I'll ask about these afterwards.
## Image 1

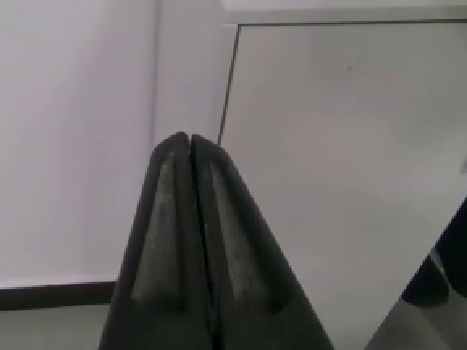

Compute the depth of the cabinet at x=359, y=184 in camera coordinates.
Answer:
52.3 cm
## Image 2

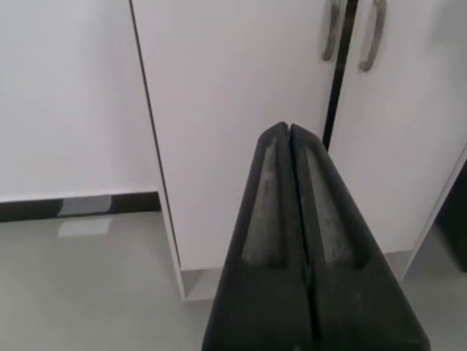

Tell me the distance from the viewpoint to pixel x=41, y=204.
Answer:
109.1 cm
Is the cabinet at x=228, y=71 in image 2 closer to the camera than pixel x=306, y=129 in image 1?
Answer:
no
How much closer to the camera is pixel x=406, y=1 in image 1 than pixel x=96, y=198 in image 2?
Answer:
71.5 cm
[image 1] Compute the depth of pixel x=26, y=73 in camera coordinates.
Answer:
60.8 cm
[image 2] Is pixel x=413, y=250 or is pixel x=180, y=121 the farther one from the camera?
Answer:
pixel x=413, y=250
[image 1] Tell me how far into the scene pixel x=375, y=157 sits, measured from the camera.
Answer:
49.7 cm
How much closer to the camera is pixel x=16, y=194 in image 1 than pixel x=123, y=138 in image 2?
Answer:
23.3 cm
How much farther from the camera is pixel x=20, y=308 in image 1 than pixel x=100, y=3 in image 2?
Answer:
19.7 cm
